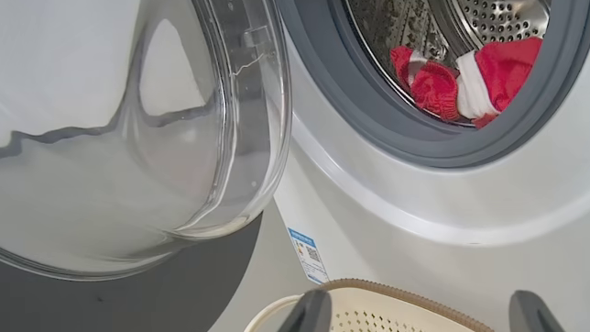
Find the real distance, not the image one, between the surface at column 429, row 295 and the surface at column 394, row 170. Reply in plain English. ~16.1 cm
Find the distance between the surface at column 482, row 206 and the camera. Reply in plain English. The camera is 39.9 cm from the surface at column 482, row 206.
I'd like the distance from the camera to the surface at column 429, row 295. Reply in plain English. It's about 50.7 cm away.
